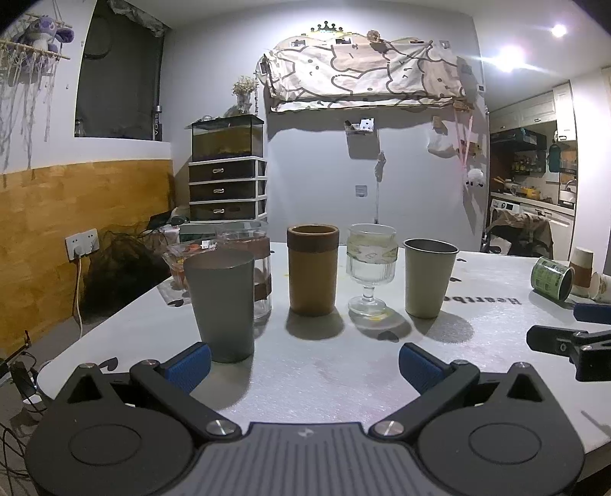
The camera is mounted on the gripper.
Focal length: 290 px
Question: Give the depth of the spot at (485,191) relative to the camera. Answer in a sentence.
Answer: Measured from the camera, the spot at (485,191) is 1.17 metres away.

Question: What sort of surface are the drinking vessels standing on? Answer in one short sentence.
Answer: They are standing on a white tabletop.

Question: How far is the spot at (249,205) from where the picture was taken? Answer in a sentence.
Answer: The distance from the camera to the spot at (249,205) is 1.19 metres.

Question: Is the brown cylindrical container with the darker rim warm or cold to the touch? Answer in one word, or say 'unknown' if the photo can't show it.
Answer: Unknown

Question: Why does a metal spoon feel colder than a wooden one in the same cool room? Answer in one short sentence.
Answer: Metal conducts heat away from your hand faster than wood does.

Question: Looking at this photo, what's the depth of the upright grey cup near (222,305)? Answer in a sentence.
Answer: The upright grey cup near (222,305) sits 0.27 metres from the camera.

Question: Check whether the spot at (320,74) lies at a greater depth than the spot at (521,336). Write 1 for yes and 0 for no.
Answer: 1

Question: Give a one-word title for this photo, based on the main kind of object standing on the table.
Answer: Cups

